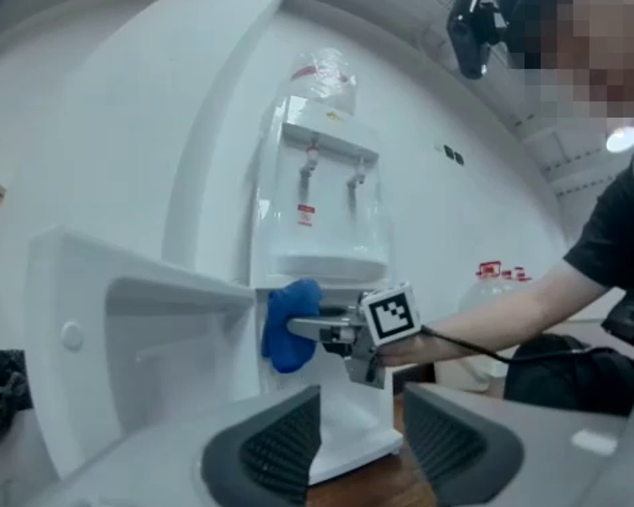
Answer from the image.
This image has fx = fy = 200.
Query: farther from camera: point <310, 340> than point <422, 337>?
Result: Yep.
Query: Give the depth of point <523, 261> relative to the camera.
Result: 48.8 in.
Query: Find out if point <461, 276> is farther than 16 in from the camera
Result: Yep.
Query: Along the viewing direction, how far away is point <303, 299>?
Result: 11.8 in.
